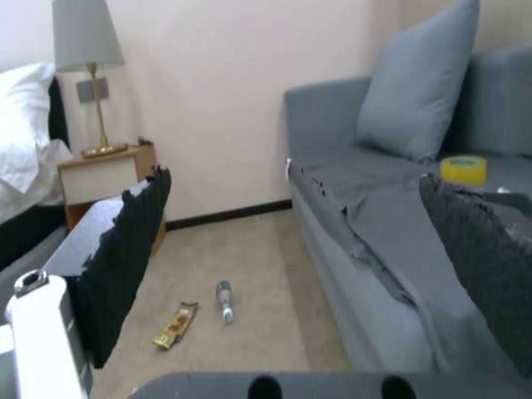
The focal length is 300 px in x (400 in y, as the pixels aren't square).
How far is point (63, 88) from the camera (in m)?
1.755
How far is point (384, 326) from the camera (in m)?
0.497
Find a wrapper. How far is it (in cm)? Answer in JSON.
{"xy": [176, 324], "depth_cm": 105.5}
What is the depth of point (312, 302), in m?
1.079
